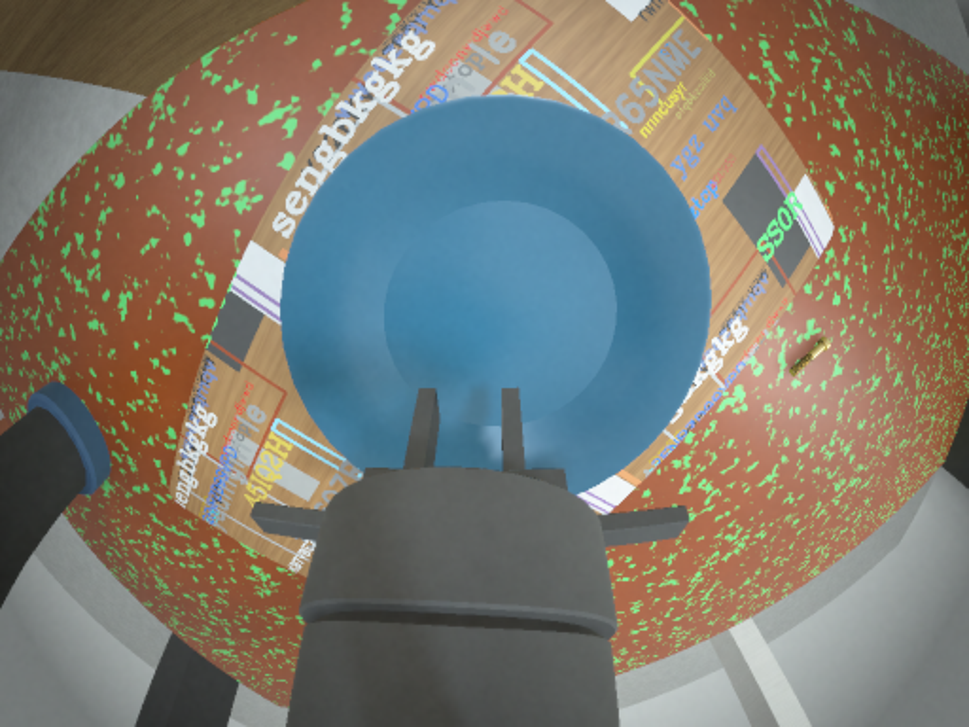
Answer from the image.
Which direction, left or right, aligns the end effector with the plate near (496, 290)?
right

how far do the fingers have to go forward to get to point (564, 108)
Use centimetres. Digits only.
4.6

What distance is the plate near (496, 290) from the camera at? Use centimetres. Digits only.
16.2

What is the separation between the fingertips and the bolt near (803, 360)? Use centimetres. Digits only.
22.0

Left of the end effector or right of it, where's point (178, 237)?
left

How far back from the lens is point (154, 139)? Use centimetres. Digits only.
12.0

